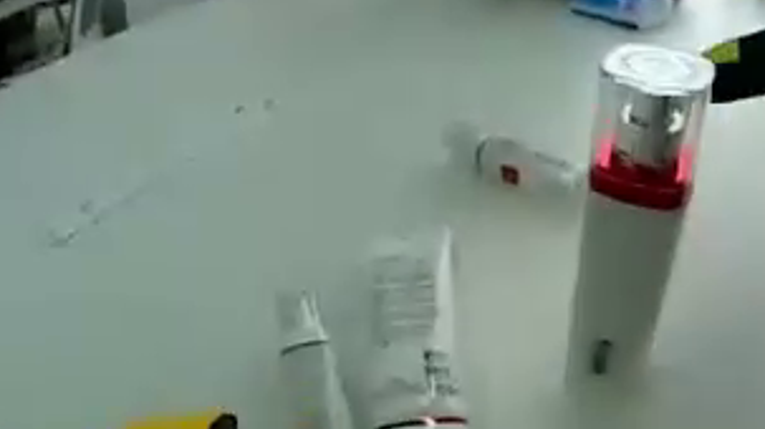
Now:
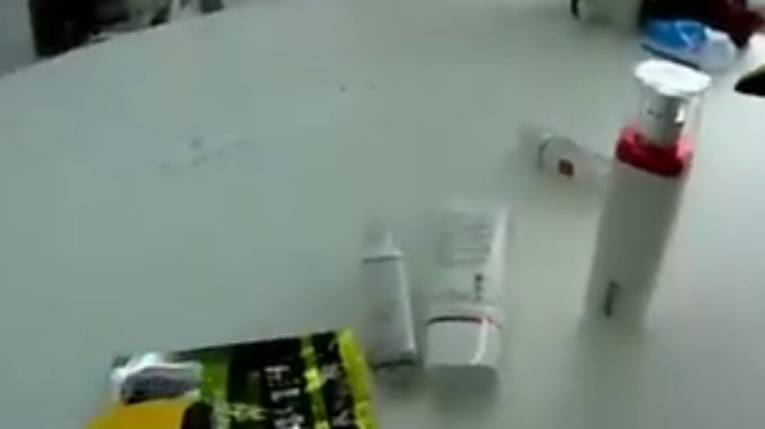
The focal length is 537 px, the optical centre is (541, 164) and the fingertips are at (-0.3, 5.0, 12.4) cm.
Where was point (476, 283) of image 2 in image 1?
[425, 363]
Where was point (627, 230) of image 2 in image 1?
[615, 276]
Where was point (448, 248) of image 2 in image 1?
[384, 315]
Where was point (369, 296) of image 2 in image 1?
[296, 403]
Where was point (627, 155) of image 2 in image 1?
[606, 185]
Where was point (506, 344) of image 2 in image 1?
out of view
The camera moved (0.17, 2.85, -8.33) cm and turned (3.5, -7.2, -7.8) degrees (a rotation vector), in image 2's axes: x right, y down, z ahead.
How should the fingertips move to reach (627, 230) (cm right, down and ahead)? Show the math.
Match in image 1: (615, 276)
Lens distortion: small
Without the rotation = (615, 276) rotated by (-3.5, 7.2, 7.8) degrees = (668, 328)
Parallax in y = 328 - 230 = 98 px
Pixels from centre = 328 - 164 = 164 px
Depth = (focal length · move down - pixels from centre · move ahead) / parallax = (537 · 2.85 - 164 · (-8.33)) / 98 = (1530.45 - (-1366.12)) / 98 = 2896.57 / 98 = 29.6 cm
Right of the camera = (x - centre x) · depth / focal length = (627 - 541) · 29.6 / 537 = 4.7 cm
Down from the camera = (y - centre y) · depth / focal length = (230 - 164) · 29.6 / 537 = 3.6 cm
From the fingertips = (right, down, depth) - fingertips = (4.7, 3.6, 29.6) - (-0.3, 5.0, 12.4) = (5.0, -1.4, 17.2) cm
Between the fingers? no
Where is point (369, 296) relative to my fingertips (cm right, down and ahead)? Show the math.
Match in image 1: (296, 403)
Lens distortion: too large to triangulate
Depth by eye ≈ 29.5 cm
Right of the camera ≈ -10.0 cm
Down from the camera ≈ 7.7 cm
From the fingertips = (right, down, depth) - fingertips = (-10.0, 7.7, 29.5) - (-0.3, 5.0, 12.4) = (-9.7, 2.7, 17.1) cm
Between the fingers? no
